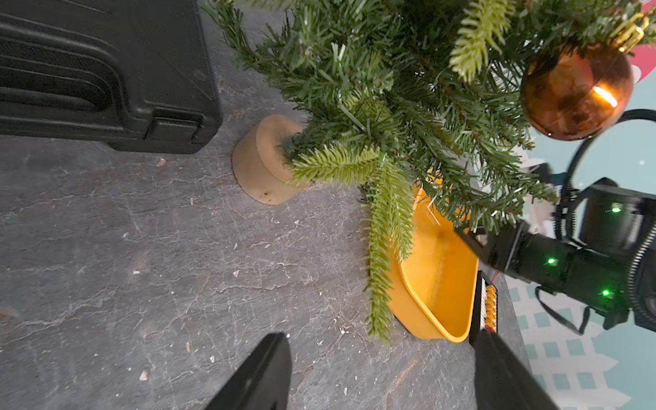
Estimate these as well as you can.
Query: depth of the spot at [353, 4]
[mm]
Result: 158
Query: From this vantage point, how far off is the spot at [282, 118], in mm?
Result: 349
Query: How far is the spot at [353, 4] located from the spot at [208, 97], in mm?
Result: 162
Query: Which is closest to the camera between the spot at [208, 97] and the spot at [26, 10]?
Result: spot at [26, 10]
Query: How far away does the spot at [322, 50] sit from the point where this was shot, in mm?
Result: 160
